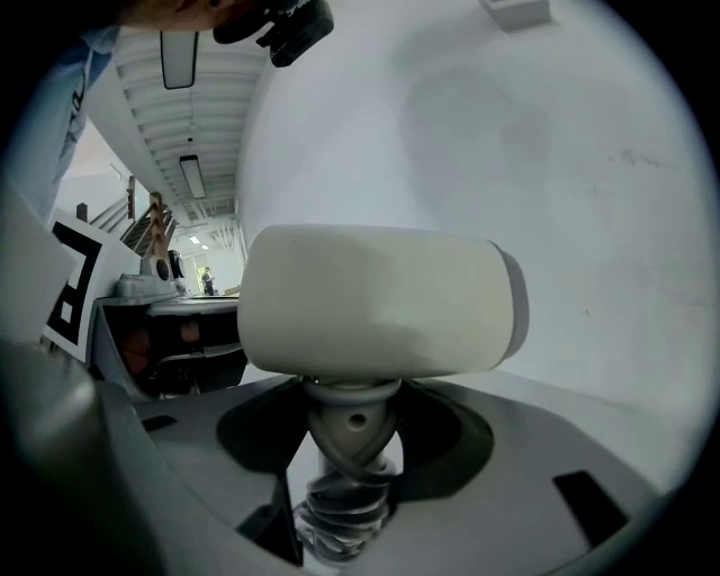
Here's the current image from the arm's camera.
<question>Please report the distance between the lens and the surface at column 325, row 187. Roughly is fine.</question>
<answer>44 centimetres.</answer>
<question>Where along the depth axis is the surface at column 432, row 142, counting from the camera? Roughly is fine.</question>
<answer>20 centimetres.</answer>
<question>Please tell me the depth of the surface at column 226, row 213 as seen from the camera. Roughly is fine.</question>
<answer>323 centimetres.</answer>
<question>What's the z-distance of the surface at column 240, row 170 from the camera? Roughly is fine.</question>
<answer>163 centimetres.</answer>
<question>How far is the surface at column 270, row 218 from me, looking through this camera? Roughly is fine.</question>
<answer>94 centimetres.</answer>
